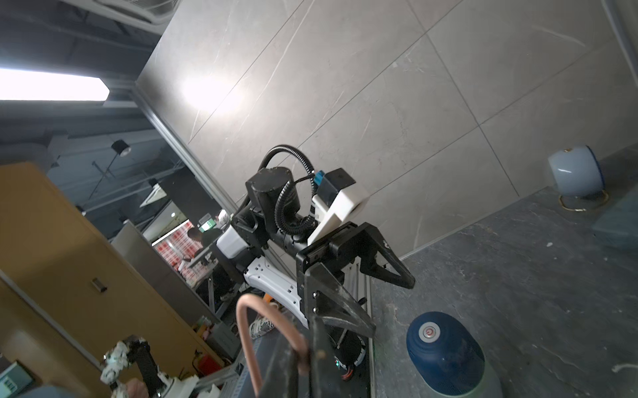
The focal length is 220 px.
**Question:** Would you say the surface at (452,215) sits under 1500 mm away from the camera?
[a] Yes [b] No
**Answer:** a

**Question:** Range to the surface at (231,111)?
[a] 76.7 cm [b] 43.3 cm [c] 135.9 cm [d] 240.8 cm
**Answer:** a

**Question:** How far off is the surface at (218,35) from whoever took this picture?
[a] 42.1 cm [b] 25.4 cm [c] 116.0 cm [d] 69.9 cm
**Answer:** d

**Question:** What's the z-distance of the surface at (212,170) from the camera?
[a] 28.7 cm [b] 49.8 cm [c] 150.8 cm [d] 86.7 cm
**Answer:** d

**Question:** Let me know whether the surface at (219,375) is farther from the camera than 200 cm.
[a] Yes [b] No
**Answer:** b

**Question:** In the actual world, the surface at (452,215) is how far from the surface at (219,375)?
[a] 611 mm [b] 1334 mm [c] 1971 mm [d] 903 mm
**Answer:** d

